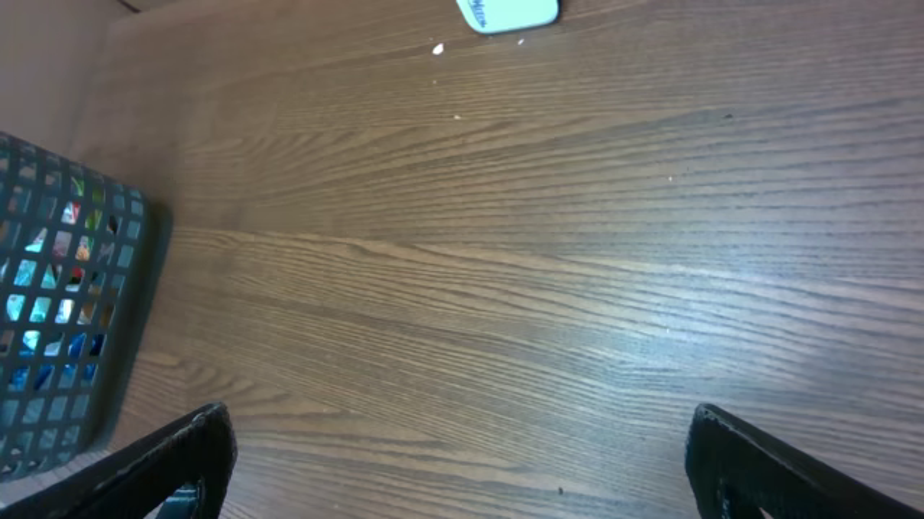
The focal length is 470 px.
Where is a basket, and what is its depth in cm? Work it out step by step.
Position in the image: (81, 225)
Edge pixels: (84, 167), (84, 449)
Size in the image = 449 - 167 = 282 px
Physical size ~ 33.5 cm
Depth = focal length * physical size / size in the image = 470 * 33.5 / 282 = 55.8 cm
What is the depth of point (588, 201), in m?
0.373
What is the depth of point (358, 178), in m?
0.491
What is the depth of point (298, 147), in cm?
54.6
